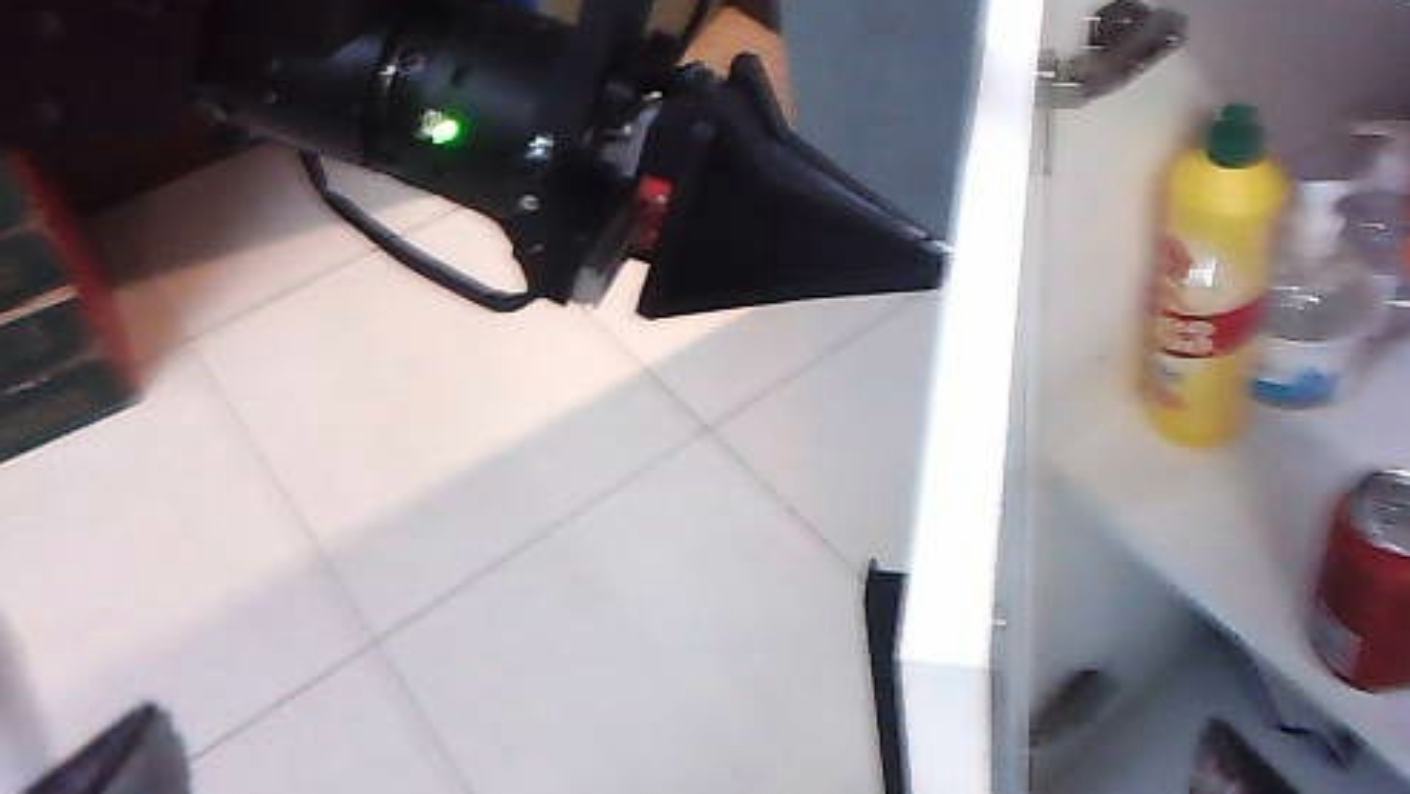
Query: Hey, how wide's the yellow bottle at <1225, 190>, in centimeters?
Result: Edge to edge, the yellow bottle at <1225, 190> spans 5.9 cm.
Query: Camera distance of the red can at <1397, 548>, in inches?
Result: Relative to the camera, the red can at <1397, 548> sits at a depth of 24.0 in.
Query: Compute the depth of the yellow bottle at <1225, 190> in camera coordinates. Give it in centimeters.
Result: The yellow bottle at <1225, 190> appears at a camera distance of 67.9 cm.
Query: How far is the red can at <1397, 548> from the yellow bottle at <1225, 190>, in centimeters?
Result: The estimated distance from the yellow bottle at <1225, 190> to the red can at <1397, 548> is 19.1 cm.
